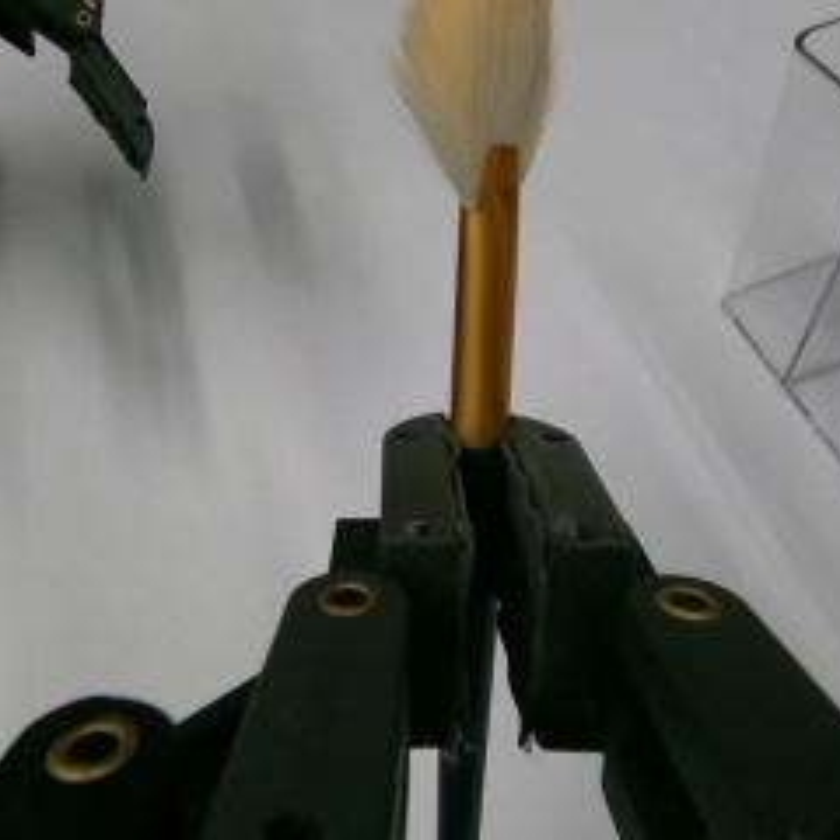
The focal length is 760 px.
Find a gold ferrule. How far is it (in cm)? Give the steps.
Position in the image: (488, 218)
Endpoints: (478, 446), (493, 149)
Size in the image = √((493 − 478)² + (446 − 149)²) = 297 px
True size ≈ 3.6 cm
Distance = focal length × true size / size in the image = 760 × 3.6 / 297 = 9.2 cm
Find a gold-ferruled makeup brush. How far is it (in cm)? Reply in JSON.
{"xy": [474, 61], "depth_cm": 8.6}
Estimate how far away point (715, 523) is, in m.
0.231
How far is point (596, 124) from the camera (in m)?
0.333
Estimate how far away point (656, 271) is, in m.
0.285
